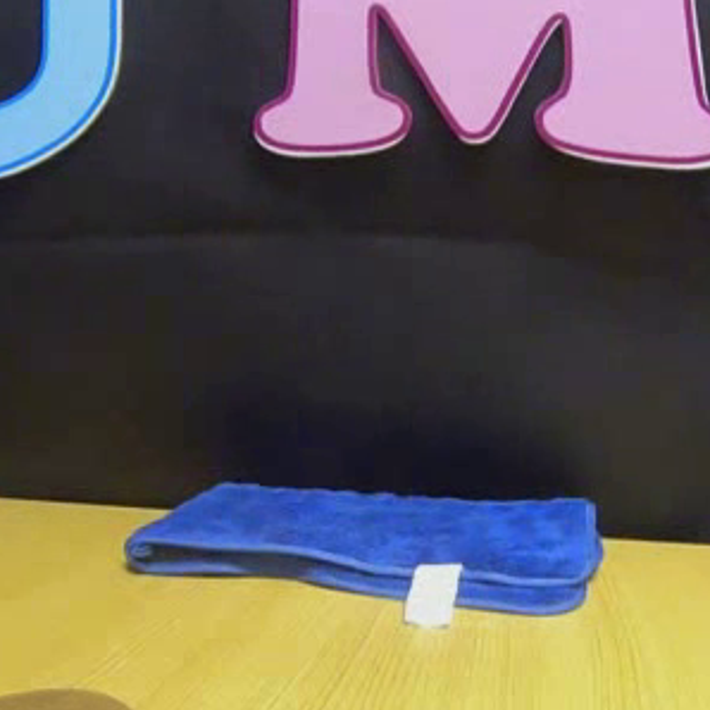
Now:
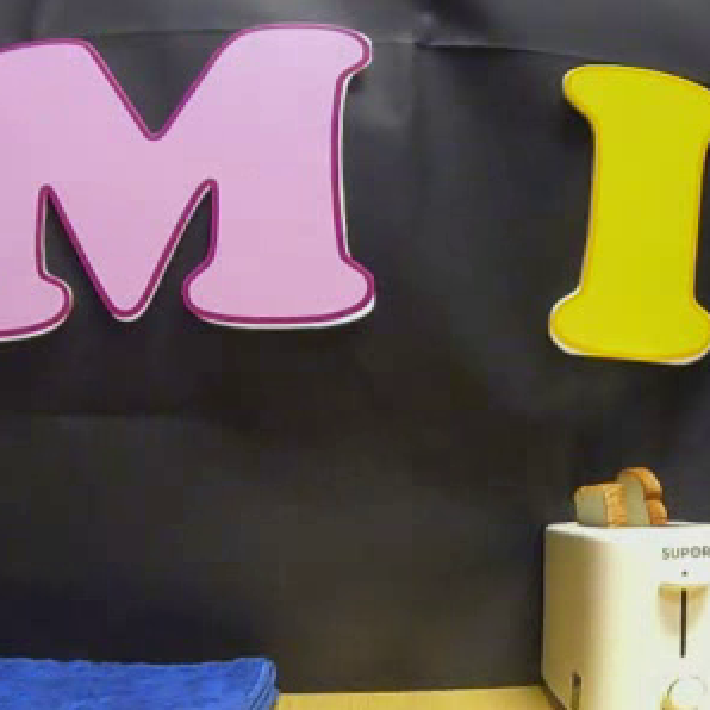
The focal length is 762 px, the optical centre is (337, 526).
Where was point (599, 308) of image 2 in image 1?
out of view
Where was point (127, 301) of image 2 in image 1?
[475, 124]
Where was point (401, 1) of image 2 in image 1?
out of view
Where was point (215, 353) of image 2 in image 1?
[552, 191]
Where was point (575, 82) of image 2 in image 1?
out of view
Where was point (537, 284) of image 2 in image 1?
out of view
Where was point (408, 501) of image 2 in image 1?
out of view
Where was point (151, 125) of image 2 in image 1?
out of view
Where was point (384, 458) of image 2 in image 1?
out of view
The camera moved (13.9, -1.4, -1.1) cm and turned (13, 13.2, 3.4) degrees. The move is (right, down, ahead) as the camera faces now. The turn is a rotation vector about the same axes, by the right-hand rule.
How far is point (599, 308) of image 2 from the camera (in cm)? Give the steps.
Match in image 1: out of view, so can't triangulate
Estimated depth ≈ 61.7 cm
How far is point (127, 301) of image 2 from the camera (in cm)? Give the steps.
Match in image 1: (475, 124)
Lens distortion: too large to triangulate
Estimated depth ≈ 61.0 cm
